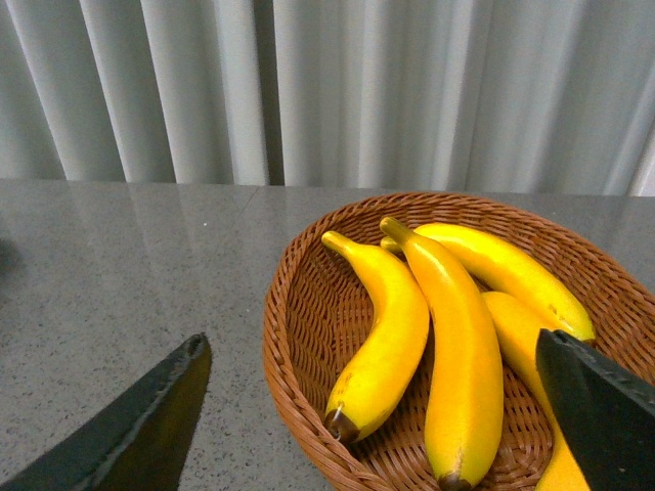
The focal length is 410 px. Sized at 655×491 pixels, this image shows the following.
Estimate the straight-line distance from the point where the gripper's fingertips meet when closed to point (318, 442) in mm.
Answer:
102

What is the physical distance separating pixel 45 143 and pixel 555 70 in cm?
77.3

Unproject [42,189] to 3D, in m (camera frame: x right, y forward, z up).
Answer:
(-0.437, 0.617, 0.093)

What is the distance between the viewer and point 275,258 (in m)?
0.440

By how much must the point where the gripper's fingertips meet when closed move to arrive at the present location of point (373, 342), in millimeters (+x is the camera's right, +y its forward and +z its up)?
(21, 160, -36)

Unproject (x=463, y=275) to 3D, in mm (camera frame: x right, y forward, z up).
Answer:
(100, 302, -19)

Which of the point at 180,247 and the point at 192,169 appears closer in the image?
the point at 180,247

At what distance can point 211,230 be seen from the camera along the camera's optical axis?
0.495m

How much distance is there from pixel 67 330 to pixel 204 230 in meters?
0.193

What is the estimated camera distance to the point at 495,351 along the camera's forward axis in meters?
0.257

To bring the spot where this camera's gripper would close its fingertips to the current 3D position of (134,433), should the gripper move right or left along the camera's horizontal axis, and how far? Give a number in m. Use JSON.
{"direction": "left", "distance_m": 0.043}

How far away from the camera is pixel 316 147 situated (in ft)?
2.043

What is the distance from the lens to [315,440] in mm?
180

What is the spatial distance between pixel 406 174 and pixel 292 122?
19.6 centimetres

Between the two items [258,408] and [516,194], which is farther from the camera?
[516,194]

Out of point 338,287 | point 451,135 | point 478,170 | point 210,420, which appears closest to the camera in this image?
point 210,420

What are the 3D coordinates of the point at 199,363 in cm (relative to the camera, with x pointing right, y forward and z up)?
(-3.0, 9.5, -2.6)

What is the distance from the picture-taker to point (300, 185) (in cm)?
63.8

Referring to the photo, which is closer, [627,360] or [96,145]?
[627,360]

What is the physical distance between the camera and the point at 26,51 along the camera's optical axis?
54.7cm

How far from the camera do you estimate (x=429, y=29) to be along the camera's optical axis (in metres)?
0.535

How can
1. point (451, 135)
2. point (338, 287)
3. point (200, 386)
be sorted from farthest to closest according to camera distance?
point (451, 135) > point (338, 287) > point (200, 386)

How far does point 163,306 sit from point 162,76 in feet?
1.191

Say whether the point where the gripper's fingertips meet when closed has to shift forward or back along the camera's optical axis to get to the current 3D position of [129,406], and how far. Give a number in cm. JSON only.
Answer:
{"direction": "back", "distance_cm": 2.4}

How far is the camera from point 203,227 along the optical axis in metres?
0.504

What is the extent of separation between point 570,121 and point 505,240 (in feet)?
1.017

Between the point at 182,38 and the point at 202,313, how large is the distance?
405 millimetres
